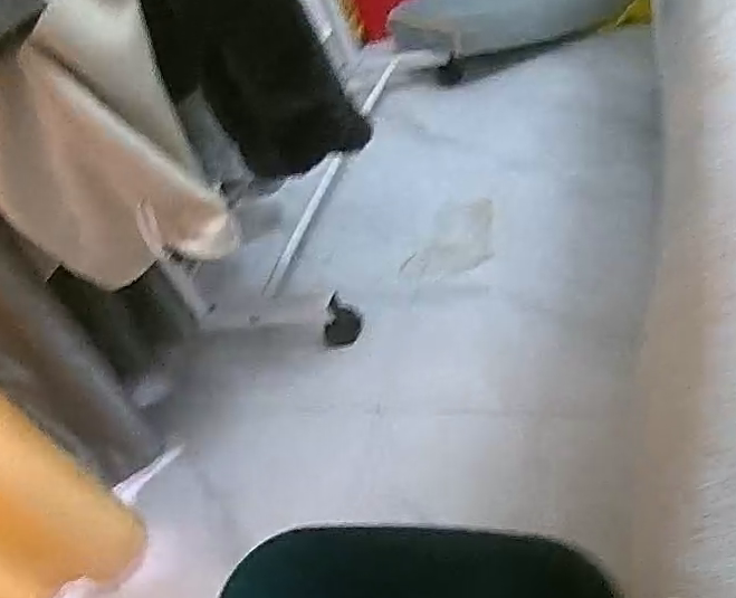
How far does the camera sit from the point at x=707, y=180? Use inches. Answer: about 10.3 in
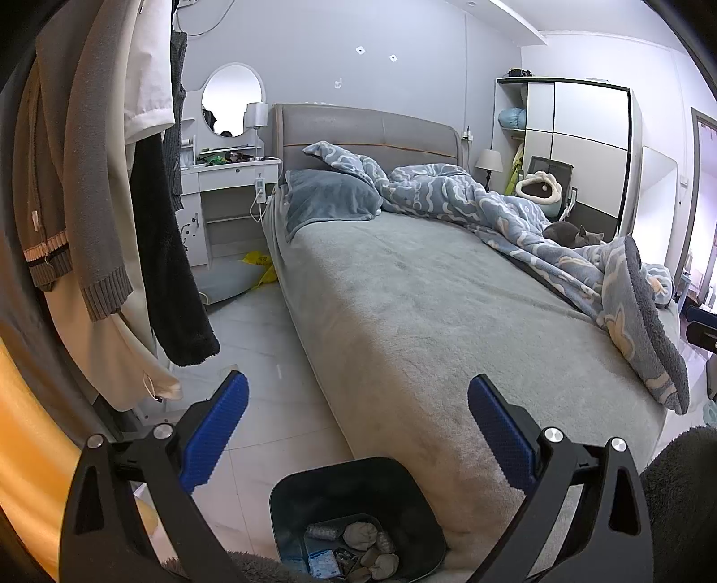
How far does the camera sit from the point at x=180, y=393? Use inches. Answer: about 17.7 in
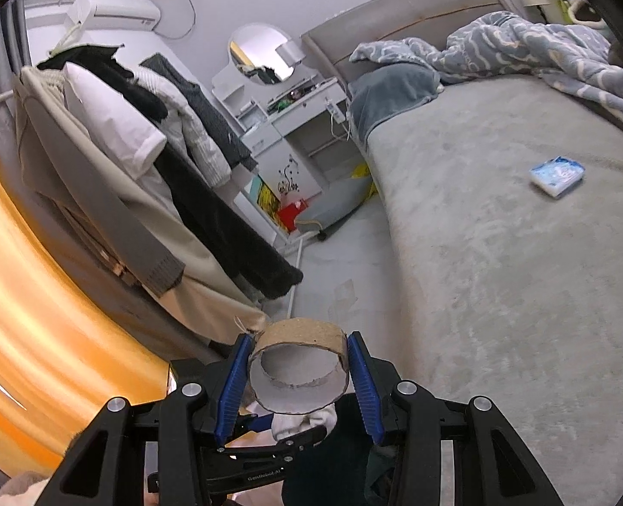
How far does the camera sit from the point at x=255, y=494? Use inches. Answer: about 7.6 in
